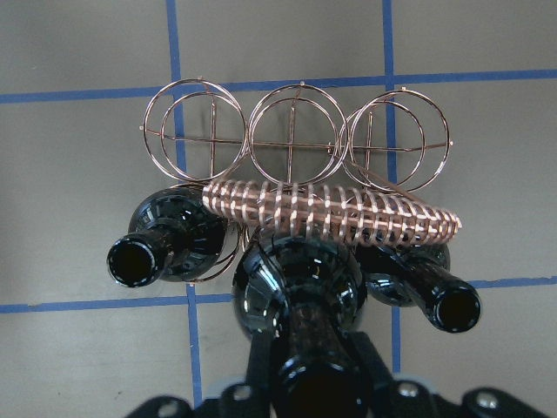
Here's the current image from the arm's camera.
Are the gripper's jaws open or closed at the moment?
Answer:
Closed around a bottle
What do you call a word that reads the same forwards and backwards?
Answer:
A palindrome
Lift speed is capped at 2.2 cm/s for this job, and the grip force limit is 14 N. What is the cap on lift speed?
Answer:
The lift speed is capped at 2.2 cm/s.
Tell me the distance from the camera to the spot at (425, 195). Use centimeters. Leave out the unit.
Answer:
46.1
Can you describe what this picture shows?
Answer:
A gripper holds a dark bottle at a copper-coloured wire rack with a wrapped handle and two more dark bottles, on a grey surface with blue grid lines.
